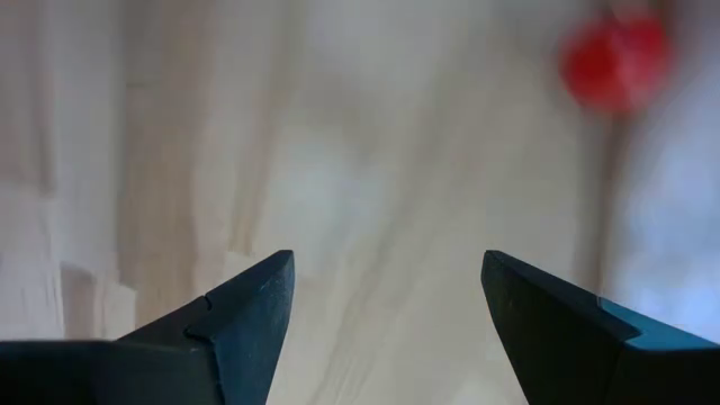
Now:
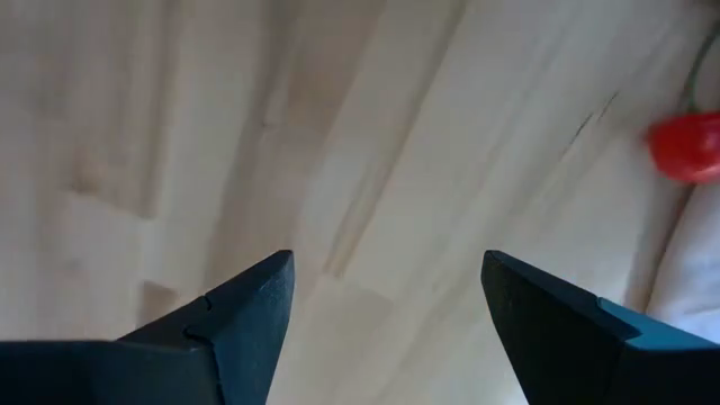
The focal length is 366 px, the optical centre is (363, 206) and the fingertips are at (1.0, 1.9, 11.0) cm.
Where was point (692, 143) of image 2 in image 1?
[609, 64]
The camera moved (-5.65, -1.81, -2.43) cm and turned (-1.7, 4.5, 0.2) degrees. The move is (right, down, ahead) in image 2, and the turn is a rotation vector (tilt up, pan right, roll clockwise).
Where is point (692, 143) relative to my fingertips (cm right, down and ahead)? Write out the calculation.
Match in image 1: (609, 64)
Lens distortion: small
Corrected for the turn = (609, 64) rotated by (1.7, -4.5, -0.2) degrees = (571, 58)
Parallax in x = 571 - 692 = -121 px
Pixels from centre = 571 - 363 = 208 px
Depth = (focal length · move right - pixels from centre · move ahead) / parallax = (366 · (-5.65) - 208 · (-2.43)) / (-121) = (-2067.9 - (-505.44)) / (-121) = -1562.46 / (-121) = 12.9 cm
Right of the camera ≈ 11.8 cm
Down from the camera ≈ -2.2 cm
From the fingertips = (right, down, depth) - fingertips = (11.8, -2.2, 12.9) - (1.0, 1.9, 11.0) = (10.8, -4.1, 1.9) cm
Between the fingers? no
